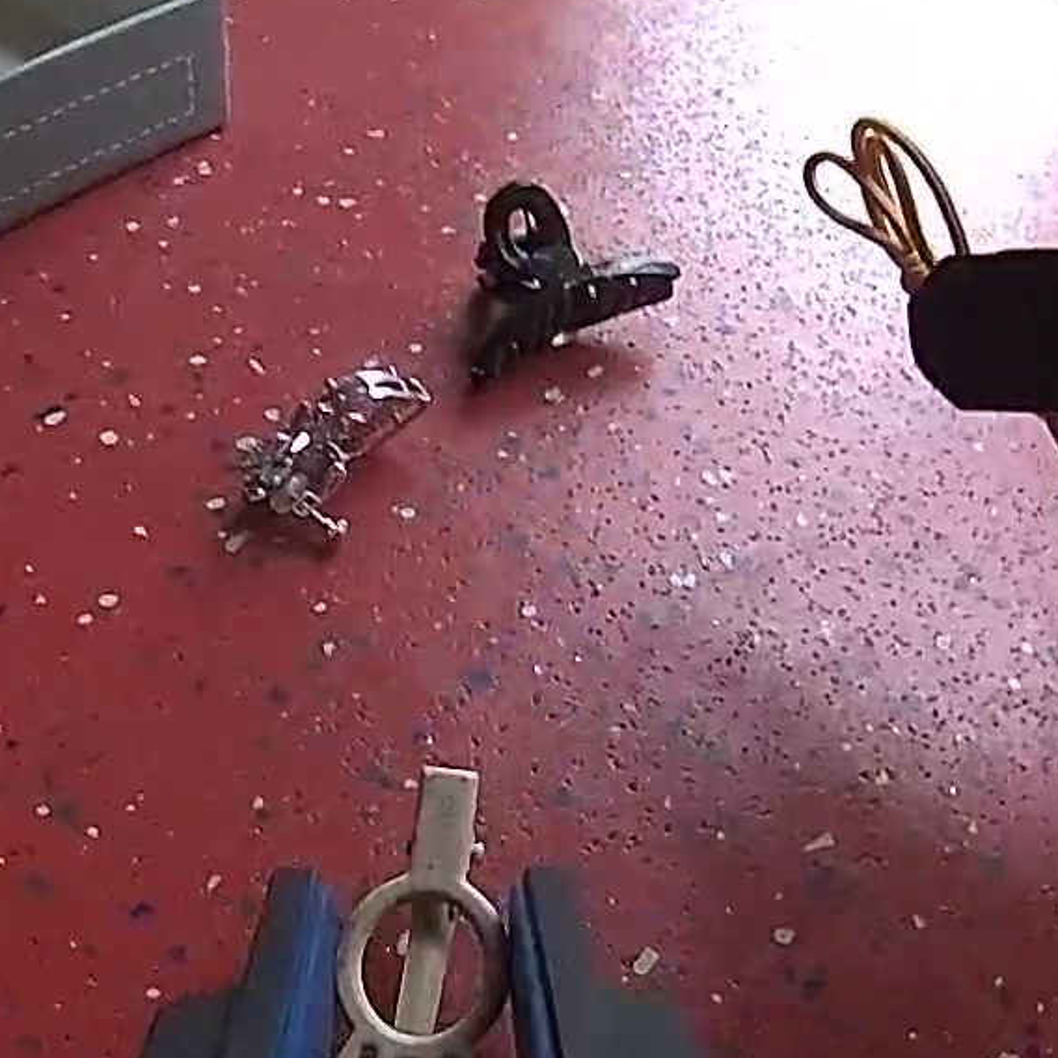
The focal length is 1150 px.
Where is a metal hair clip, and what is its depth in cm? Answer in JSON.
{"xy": [302, 457], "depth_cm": 16.4}
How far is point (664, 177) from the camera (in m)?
0.23
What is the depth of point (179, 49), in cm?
21.4
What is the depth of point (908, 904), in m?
0.14
